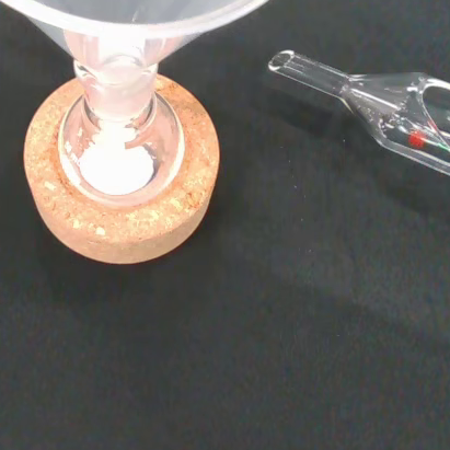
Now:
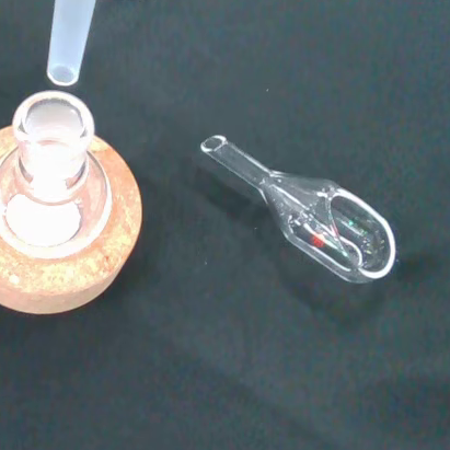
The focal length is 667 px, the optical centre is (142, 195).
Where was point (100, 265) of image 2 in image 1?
[184, 203]
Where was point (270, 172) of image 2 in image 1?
[350, 77]
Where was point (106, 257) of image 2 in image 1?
[189, 194]
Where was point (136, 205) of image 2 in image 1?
[211, 135]
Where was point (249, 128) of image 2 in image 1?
[318, 37]
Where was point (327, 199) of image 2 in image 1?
[419, 93]
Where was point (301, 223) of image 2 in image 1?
[394, 126]
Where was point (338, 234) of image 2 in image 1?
[438, 130]
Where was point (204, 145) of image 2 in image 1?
[271, 63]
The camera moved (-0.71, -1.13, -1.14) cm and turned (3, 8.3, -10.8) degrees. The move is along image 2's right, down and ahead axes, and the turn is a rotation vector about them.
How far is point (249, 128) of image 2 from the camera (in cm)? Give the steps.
In image 1: (318, 37)
Lens distortion: small
Corrected for the turn = (318, 37) rotated by (-3, -8.3, 10.8) degrees = (239, 103)
Parallax in y = 103 − 128 = -25 px
Pixels from centre = 103 − 195 = -92 px
Depth = (focal length × move down − pixels from centre × move ahead) / parallax = (667 × (-1.13) − (-92) × (-1.14)) / (-25) = (-753.71 − 104.88) / (-25) = -858.59 / (-25) = 34.3 cm
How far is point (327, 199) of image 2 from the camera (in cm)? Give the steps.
In image 1: (419, 93)
Lens distortion: small
Corrected for the turn = (419, 93) rotated by (-3, -8.3, 10.8) degrees = (321, 174)
Parallax in y = 174 − 199 = -25 px
Pixels from centre = 174 − 195 = -21 px
Depth = (focal length × move down − pixels from centre × move ahead) / parallax = (667 × (-1.13) − (-21) × (-1.14)) / (-25) = (-753.71 − 23.94) / (-25) = -777.65 / (-25) = 31.1 cm
